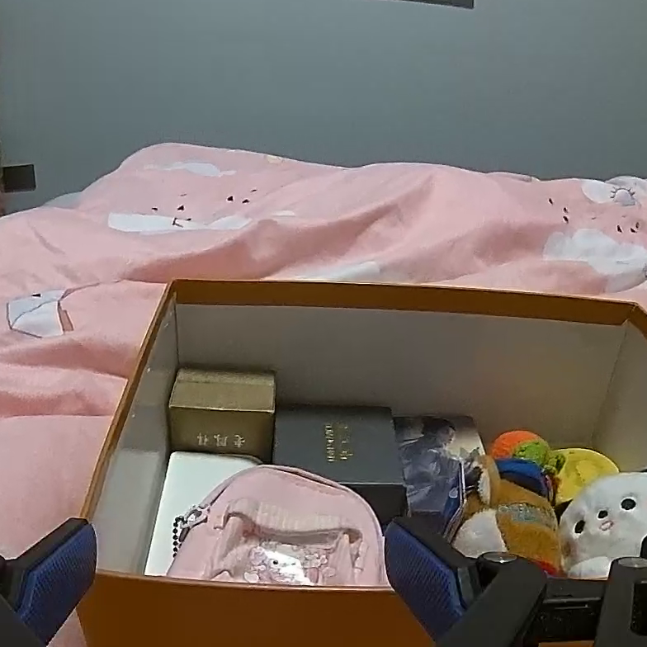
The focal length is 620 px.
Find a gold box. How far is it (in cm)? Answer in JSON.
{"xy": [222, 409], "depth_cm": 33.7}
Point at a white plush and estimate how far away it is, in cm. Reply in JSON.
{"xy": [626, 508], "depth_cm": 25.1}
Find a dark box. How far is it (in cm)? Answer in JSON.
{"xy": [337, 442], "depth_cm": 34.8}
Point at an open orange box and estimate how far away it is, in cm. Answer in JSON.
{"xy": [238, 636], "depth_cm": 18.1}
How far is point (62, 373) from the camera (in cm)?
38.3
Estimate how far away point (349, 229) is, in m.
0.616
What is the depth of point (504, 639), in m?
0.072
